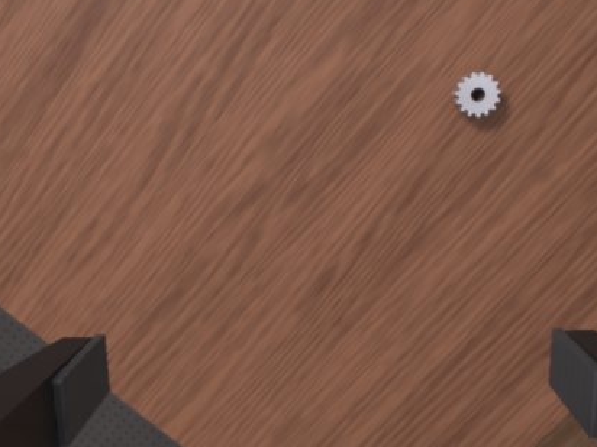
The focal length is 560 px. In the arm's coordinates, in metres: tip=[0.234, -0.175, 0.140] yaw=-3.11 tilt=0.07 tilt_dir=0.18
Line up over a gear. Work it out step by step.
Gear: at (484, 97)
Going straight down, the gripper lands at: (353, 190)
Gap right in the picture ≈ 0.072 m
Gap up in the picture ≈ 0.053 m
Picture right, in the arm's axes = (cos(yaw), sin(yaw)) = (cos(-3.11), sin(-3.11)) = (-1.000, -0.032)
Picture up, in the arm's axes = (-sin(yaw), cos(yaw)) = (0.032, -1.000)
Move = gap right · picture right + gap up · picture up = 0.072 · (-1.000, -0.032) + 0.053 · (0.032, -1.000) = (-0.070, -0.055) m
Goal = tip + move = (0.234, -0.175) + (-0.070, -0.055) = (0.164, -0.230) m
Length of the move = √((-0.070)² + (-0.055)²) = 0.089 m
Lined up before the move (within 0.02 m)? 0.089 ≥ 0.02, so no
